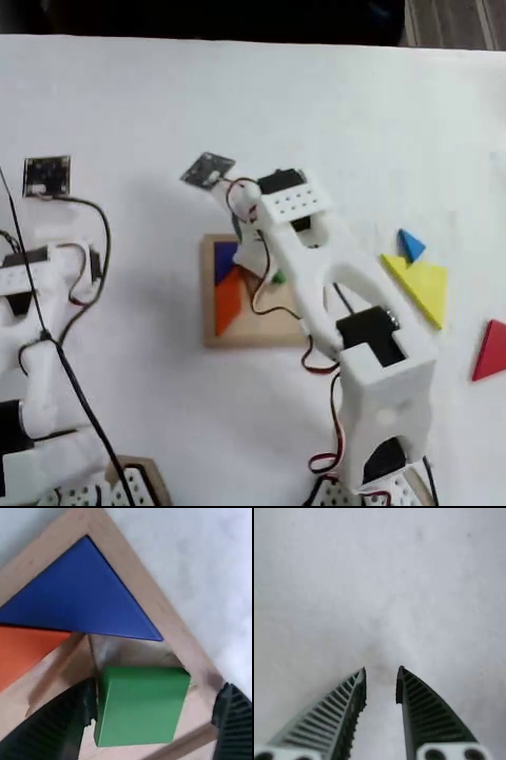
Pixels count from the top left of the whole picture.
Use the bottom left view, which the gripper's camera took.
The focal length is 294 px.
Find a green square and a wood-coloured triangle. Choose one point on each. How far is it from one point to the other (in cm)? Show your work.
Green square: pixel (140, 706), depth ~ 12.4 cm
Wood-coloured triangle: pixel (68, 669), depth ~ 12.8 cm
Offset in the image plane ~ 3.4 cm
Depth offset = 12.8 - 12.4 = 0.4 cm
Straight-line distance = sqrt(offset in the image plane**2 + depth offset**2) = sqrt(3.4**2 + 0.4**2) = 3.4 cm
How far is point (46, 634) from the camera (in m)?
0.114
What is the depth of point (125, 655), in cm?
12.6
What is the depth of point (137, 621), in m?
0.114
